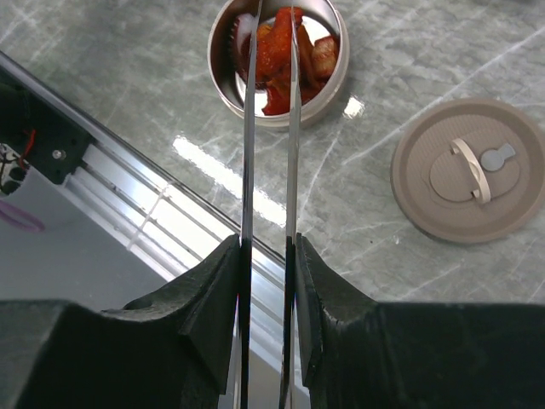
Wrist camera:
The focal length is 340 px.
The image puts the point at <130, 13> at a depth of 35.2 cm.
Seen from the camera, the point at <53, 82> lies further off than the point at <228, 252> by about 26.2 cm.
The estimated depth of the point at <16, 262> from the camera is 40.4 cm.
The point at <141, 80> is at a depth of 35.3 cm.
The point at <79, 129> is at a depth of 36.7 cm.
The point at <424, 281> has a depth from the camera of 29.1 cm.
